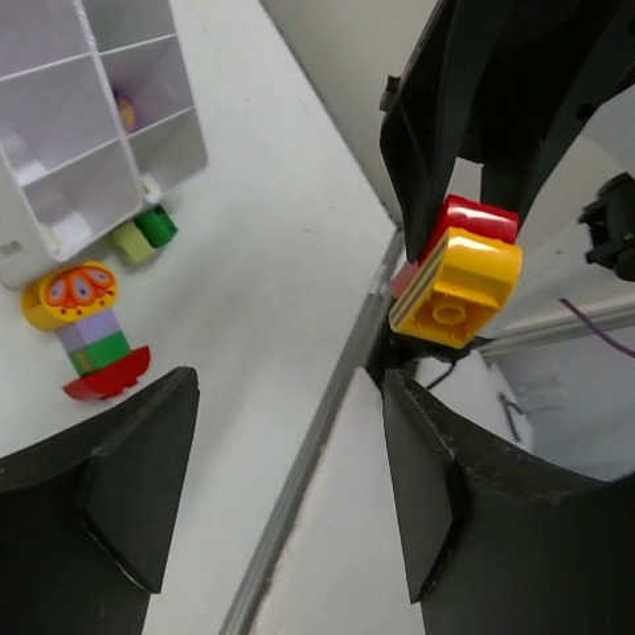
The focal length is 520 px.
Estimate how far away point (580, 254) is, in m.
0.51
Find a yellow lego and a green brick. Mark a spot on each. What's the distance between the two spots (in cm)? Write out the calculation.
Yellow lego: pixel (465, 283), depth: about 20.3 cm
Green brick: pixel (106, 351), depth: about 38.5 cm
Difference in the image plane: about 21.4 cm
Depth difference = 38.5 - 20.3 = 18.2 cm
Distance = sqrt(difference in the image plane^2 + depth difference^2) = sqrt(21.4^2 + 18.2^2) = 28.1 cm
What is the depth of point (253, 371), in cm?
54.7
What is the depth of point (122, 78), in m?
0.42
